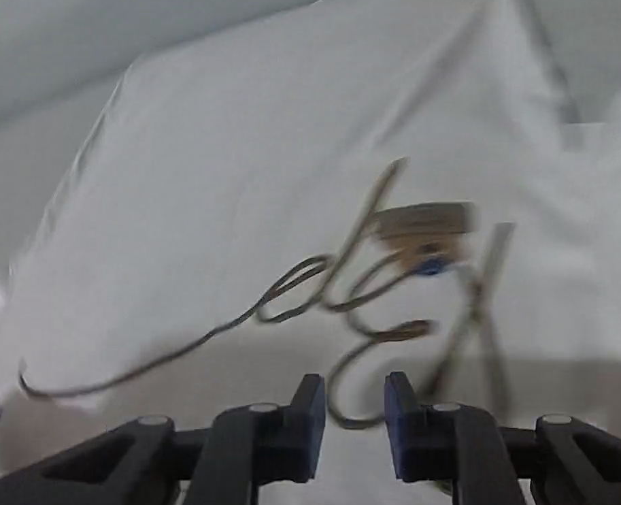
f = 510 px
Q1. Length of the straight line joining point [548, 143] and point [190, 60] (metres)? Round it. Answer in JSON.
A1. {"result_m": 0.37}

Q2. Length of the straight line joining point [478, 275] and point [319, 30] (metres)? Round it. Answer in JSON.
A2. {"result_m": 0.31}

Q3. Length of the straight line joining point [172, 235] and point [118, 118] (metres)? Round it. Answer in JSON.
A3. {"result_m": 0.22}

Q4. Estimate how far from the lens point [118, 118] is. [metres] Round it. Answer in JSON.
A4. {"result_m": 0.45}

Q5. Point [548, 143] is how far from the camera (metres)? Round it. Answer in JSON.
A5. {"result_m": 0.25}

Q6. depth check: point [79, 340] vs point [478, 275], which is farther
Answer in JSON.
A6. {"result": "point [79, 340]"}

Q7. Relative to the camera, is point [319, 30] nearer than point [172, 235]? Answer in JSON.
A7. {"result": false}

